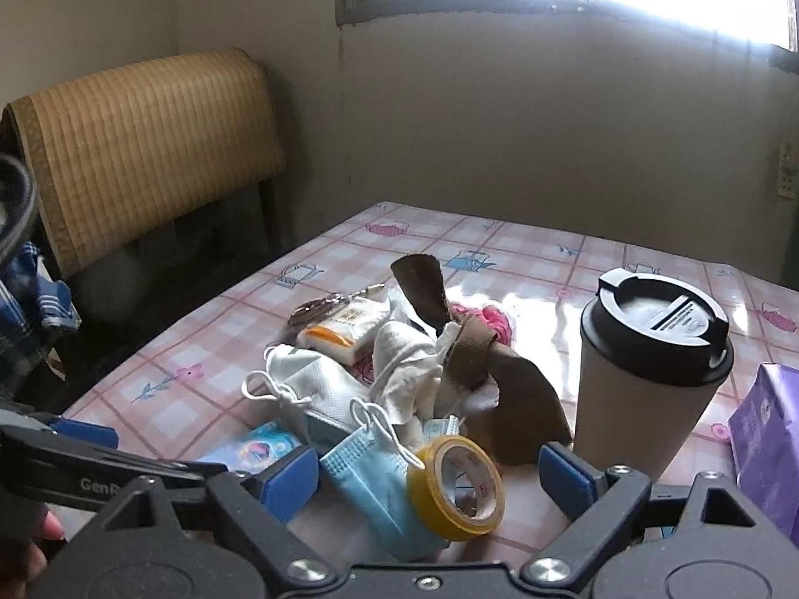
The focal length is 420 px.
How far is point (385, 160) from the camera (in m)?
1.096
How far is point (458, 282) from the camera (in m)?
0.437
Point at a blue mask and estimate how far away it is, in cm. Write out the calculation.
Location: (369, 465)
Edges: (355, 505), (419, 458)
Size in the image = √((419 − 355)² + (505 − 458)²) = 79 px
Real size ≈ 3.8 cm
Depth = focal length × real size / size in the image = 420 × 3.8 / 79 = 20.2 cm
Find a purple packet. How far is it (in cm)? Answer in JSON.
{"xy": [777, 455], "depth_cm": 16.3}
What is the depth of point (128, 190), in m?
0.650
